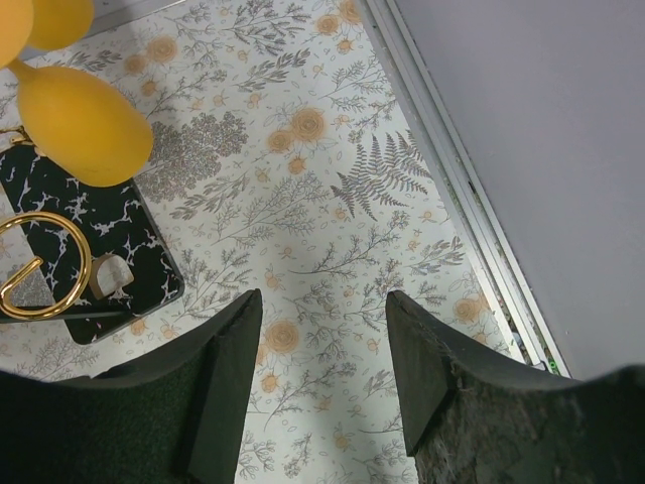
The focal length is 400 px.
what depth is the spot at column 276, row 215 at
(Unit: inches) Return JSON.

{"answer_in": 19.3}

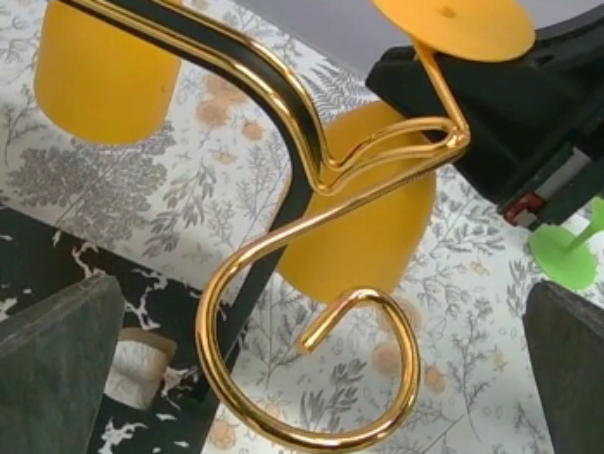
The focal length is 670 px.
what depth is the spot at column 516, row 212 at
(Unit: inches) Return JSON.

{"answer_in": 11.0}

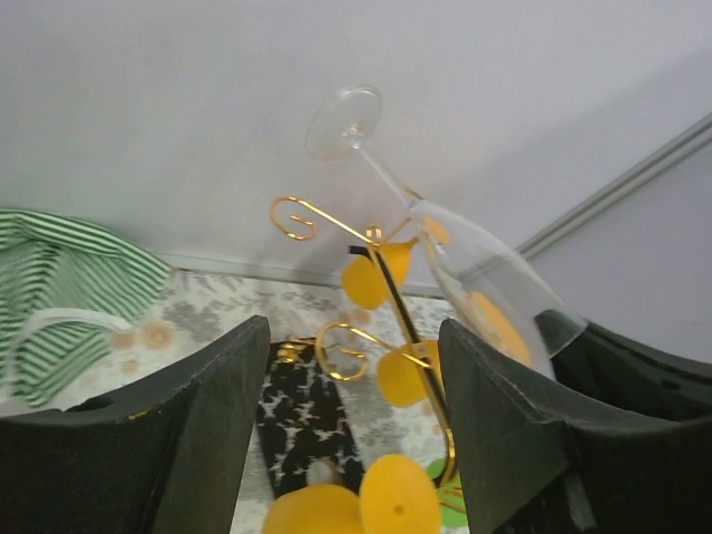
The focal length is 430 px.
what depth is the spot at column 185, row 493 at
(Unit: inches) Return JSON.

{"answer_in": 3.2}

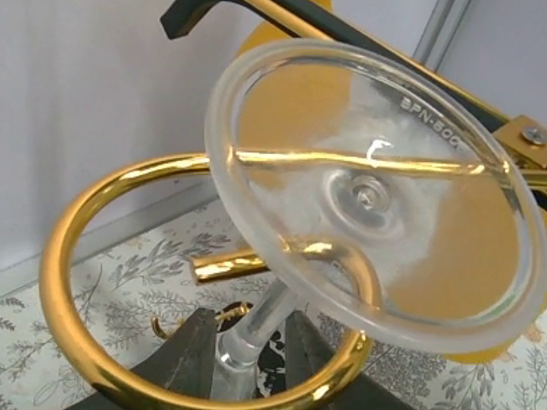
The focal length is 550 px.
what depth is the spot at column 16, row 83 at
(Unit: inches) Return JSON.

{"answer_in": 13.0}

